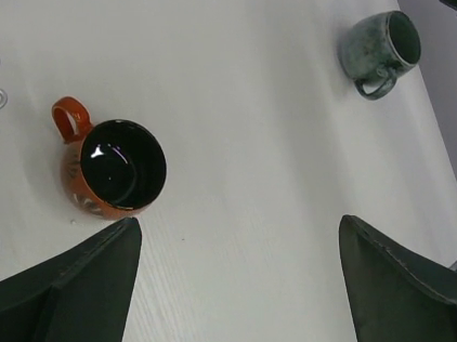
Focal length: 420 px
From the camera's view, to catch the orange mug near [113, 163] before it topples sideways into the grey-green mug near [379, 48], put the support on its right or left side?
right
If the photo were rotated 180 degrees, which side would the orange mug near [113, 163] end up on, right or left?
right
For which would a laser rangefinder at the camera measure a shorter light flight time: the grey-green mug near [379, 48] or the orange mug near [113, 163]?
the orange mug
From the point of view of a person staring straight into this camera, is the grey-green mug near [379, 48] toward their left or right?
left
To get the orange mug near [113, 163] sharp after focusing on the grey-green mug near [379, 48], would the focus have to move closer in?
yes
